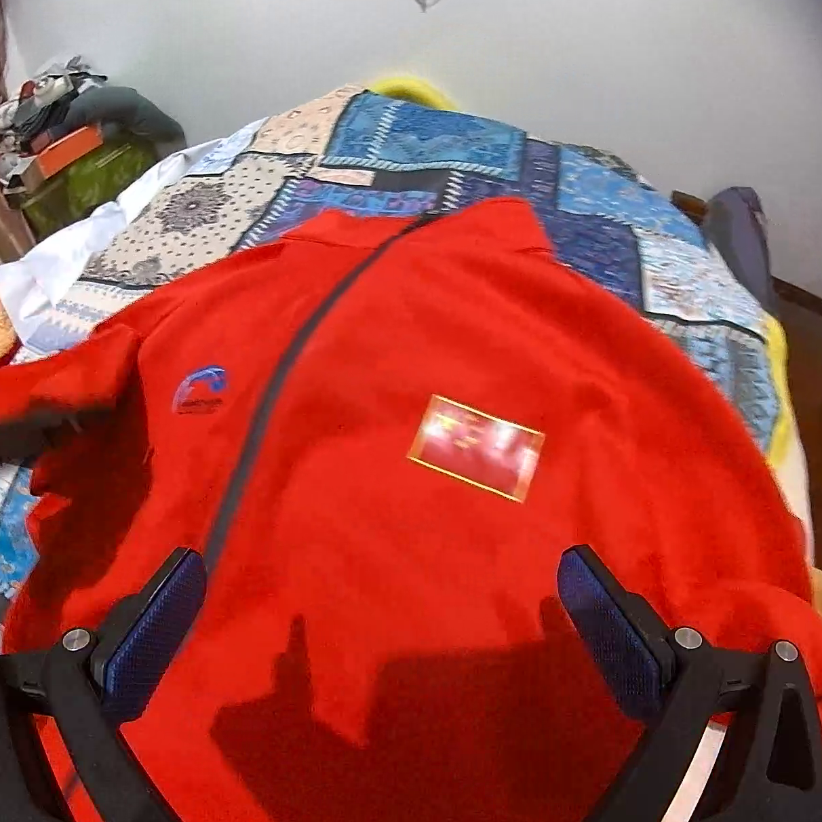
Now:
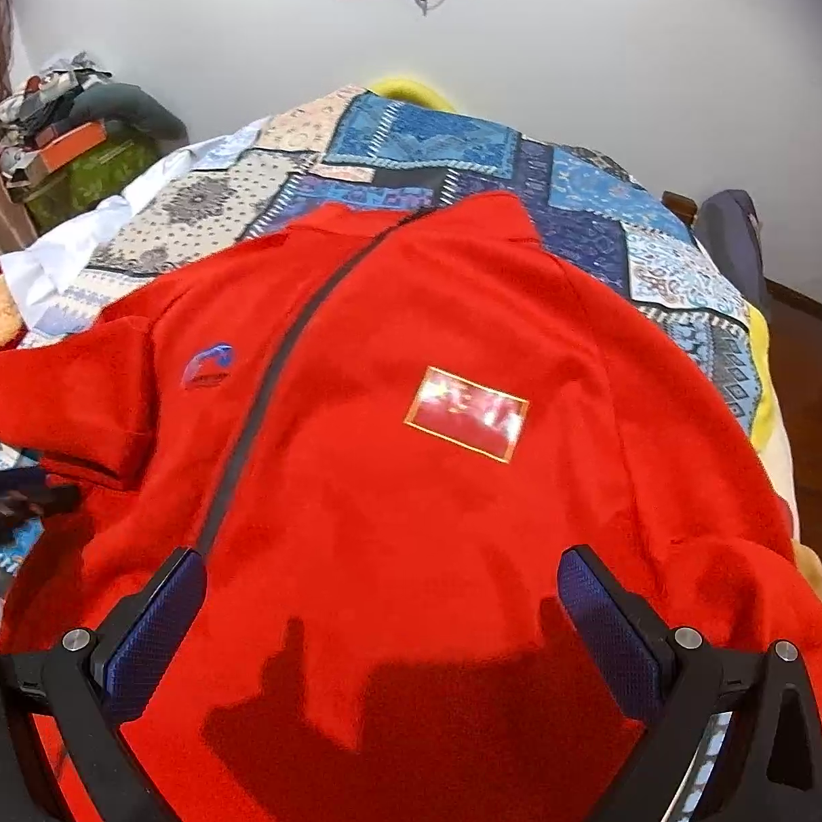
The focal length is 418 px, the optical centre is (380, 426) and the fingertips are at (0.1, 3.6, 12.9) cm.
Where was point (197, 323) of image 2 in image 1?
[188, 342]
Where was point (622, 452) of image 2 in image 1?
[644, 490]
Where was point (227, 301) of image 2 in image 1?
[220, 319]
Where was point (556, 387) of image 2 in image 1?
[574, 419]
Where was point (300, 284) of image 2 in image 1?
[298, 300]
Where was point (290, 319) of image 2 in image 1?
[287, 339]
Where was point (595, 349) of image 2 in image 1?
[614, 375]
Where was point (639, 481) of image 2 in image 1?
[659, 520]
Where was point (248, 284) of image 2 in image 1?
[242, 300]
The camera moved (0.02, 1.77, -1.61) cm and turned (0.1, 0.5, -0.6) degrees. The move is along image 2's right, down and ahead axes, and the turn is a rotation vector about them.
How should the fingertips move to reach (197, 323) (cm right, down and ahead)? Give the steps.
In image 1: (188, 342)
Lens distortion: too large to triangulate
Depth by eye ~ 30.5 cm
Right of the camera ~ -14.8 cm
Down from the camera ~ -8.3 cm
Offset = (right, down, depth) - fingertips = (-14.8, -8.3, 30.5) - (0.1, 3.6, 12.9) = (-14.9, -11.9, 17.6) cm
Would closing now pinch that exact spot? no
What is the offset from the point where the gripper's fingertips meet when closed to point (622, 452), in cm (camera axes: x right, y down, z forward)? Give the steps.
In image 1: (644, 490)
Lens distortion: too large to triangulate
Depth by eye ~ 18.7 cm
Right of the camera ~ 12.3 cm
Down from the camera ~ 1.3 cm
Offset = (right, down, depth) - fingertips = (12.3, 1.3, 18.7) - (0.1, 3.6, 12.9) = (12.2, -2.3, 5.8) cm
Would closing now pinch that exact spot? no
